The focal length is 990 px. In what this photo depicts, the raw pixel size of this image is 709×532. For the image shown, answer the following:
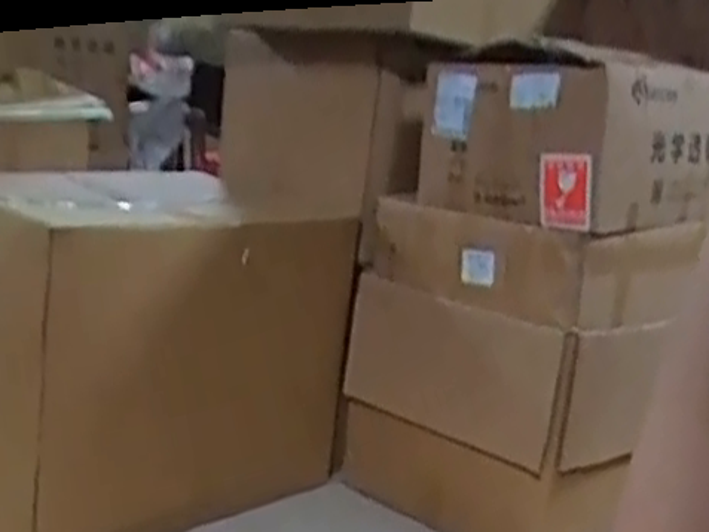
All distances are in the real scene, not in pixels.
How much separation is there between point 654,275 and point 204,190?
719 millimetres

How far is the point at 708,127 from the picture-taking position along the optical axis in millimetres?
1625

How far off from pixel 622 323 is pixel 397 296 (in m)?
0.335

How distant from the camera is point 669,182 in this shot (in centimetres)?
154.3

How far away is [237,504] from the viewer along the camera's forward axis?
1703 millimetres

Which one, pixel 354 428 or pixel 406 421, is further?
pixel 354 428

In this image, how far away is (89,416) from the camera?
1414mm

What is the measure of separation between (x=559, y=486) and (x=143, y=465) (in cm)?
63.4

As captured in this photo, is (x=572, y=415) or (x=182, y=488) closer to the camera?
(x=572, y=415)

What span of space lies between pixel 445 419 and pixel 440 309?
0.534ft

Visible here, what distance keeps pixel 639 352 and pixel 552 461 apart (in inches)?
8.29

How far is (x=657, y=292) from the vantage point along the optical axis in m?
1.512

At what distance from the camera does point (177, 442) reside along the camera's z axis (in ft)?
5.039

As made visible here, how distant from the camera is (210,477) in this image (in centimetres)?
163.3

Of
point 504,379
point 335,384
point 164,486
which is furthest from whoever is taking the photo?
point 335,384

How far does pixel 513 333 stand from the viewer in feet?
4.740

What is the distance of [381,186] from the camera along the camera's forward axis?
1733mm

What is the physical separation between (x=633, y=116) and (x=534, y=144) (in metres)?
0.149

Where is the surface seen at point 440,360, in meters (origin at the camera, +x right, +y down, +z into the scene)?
(0.127, 0.139, 1.456)

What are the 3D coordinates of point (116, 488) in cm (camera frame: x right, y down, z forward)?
(-36.2, 33.9, 151.5)

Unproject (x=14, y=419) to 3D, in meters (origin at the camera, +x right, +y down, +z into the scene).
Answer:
(-0.468, 0.211, 1.367)

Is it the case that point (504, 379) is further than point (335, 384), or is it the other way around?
point (335, 384)

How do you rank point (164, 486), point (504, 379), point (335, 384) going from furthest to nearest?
point (335, 384) > point (164, 486) > point (504, 379)
